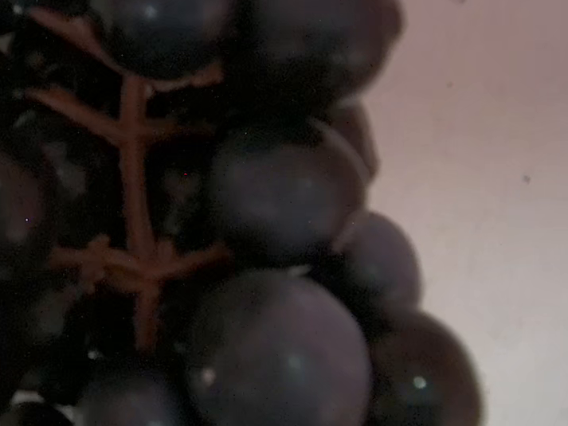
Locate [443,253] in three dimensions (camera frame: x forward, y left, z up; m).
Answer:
(0.148, -0.033, -0.008)

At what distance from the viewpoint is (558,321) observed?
0.17m

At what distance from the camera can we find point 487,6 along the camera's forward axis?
0.14 metres

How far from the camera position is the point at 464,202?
0.15 meters

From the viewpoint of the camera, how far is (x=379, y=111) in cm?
13.0

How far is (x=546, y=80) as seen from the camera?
0.15 m

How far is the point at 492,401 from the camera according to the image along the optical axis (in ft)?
0.55

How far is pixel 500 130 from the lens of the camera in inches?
5.75

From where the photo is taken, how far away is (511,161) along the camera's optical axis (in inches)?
5.90

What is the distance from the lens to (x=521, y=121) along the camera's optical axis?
0.486ft
